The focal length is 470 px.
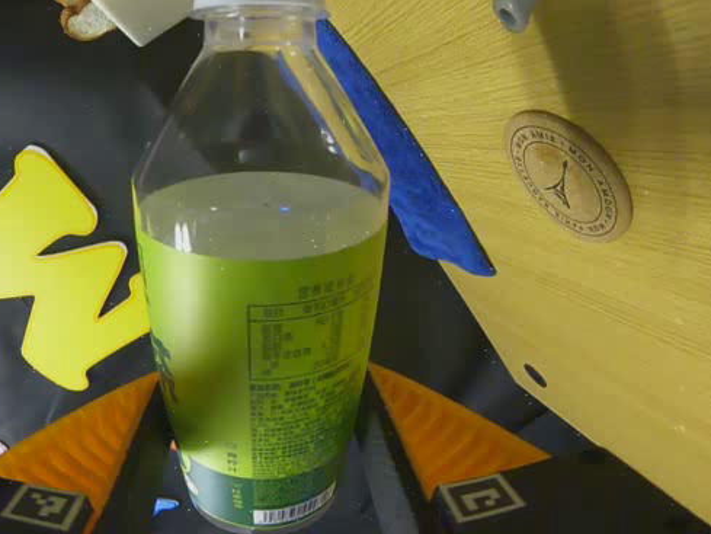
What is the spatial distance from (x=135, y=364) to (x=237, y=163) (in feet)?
2.053

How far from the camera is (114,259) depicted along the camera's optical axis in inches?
20.49

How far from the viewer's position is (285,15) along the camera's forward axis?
8.1 centimetres

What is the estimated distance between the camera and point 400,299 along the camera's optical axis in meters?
0.677

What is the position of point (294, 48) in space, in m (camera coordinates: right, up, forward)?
(-0.011, 0.051, 0.085)

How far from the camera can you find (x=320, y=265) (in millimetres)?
87

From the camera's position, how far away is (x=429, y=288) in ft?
2.262

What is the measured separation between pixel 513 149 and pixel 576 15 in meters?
0.170

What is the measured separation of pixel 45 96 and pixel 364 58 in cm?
37.4

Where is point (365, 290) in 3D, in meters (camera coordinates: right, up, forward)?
(0.002, -0.006, 0.101)

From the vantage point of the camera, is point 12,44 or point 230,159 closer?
point 230,159

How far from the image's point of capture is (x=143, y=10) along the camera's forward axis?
0.308 metres

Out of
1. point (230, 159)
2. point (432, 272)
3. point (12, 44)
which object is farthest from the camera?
point (432, 272)

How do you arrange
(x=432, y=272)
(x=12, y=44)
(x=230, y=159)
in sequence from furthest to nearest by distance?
(x=432, y=272)
(x=12, y=44)
(x=230, y=159)

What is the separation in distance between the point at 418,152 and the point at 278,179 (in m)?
0.447

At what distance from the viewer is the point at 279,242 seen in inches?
3.26

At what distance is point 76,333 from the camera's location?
0.551 m

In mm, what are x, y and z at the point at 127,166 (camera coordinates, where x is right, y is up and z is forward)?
(-266, 128, 477)

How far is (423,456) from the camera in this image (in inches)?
3.94

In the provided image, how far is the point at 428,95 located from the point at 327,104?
0.337m

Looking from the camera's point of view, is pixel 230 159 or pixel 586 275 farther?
pixel 586 275

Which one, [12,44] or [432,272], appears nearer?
[12,44]
